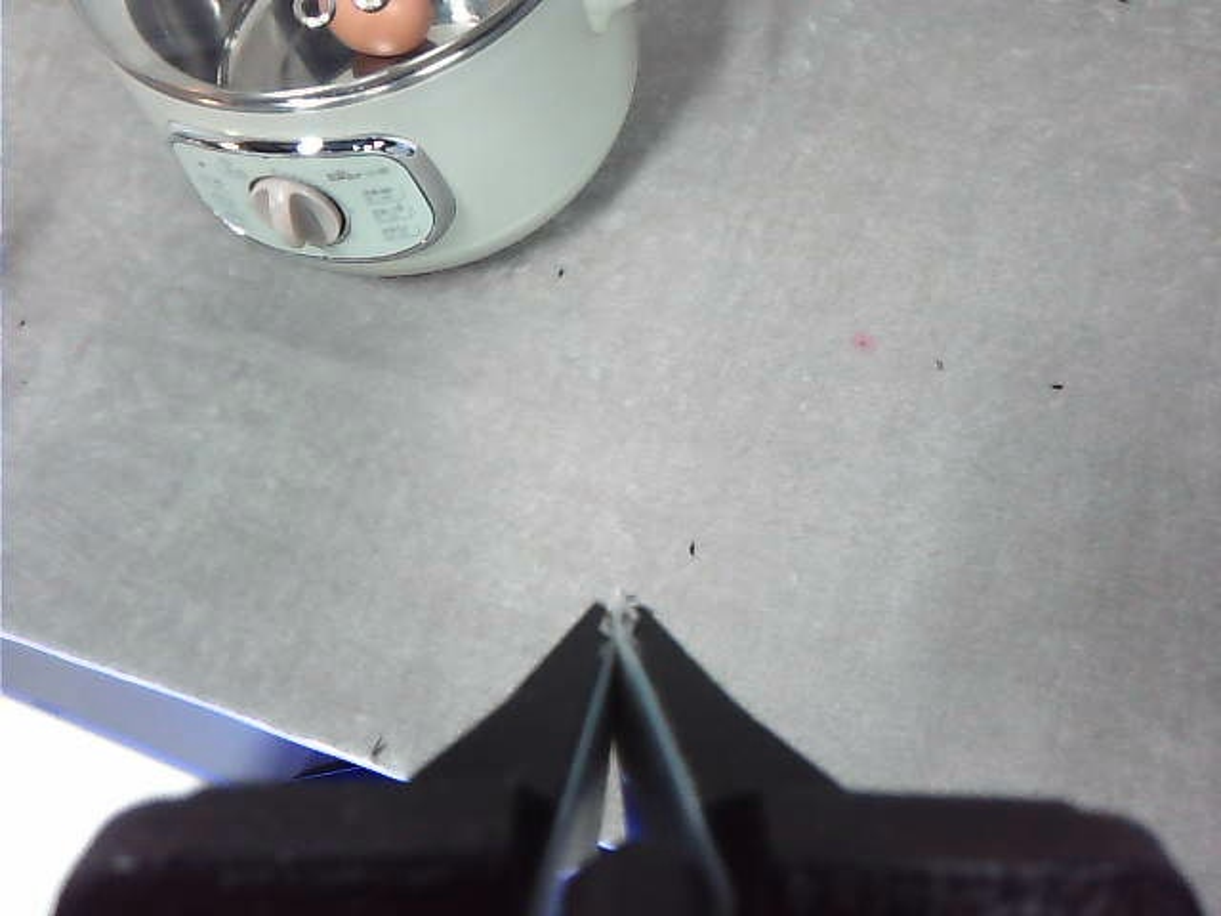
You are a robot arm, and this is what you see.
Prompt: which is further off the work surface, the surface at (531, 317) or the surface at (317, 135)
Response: surface at (317, 135)

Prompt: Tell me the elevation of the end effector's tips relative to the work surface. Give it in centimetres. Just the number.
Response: 25.0

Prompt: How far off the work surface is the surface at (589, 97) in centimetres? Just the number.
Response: 7.0

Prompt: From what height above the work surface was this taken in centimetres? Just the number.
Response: 38.4

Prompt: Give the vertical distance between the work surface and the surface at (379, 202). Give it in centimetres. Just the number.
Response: 8.6

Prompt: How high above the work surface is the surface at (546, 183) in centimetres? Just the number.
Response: 4.8

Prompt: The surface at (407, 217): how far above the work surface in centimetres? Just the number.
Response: 7.5

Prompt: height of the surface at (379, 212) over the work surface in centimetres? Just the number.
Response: 8.0

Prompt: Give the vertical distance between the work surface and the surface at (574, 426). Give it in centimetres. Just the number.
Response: 0.0

